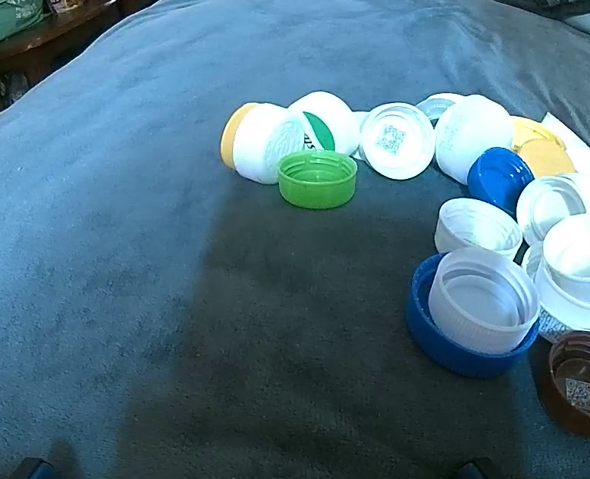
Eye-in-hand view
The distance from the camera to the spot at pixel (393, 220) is 7 in.
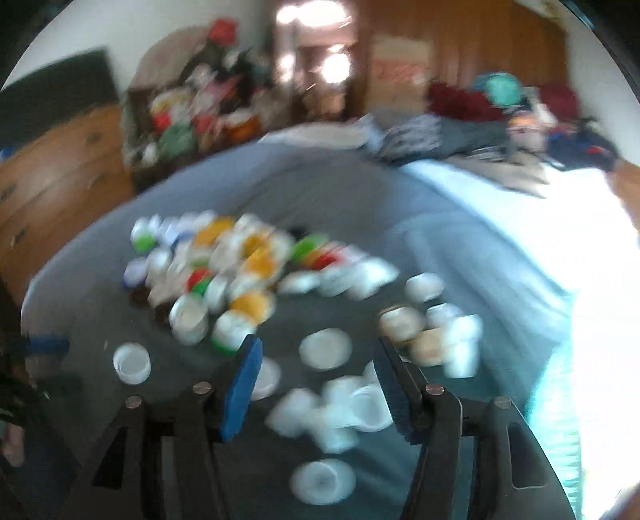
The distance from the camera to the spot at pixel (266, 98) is 60 in.
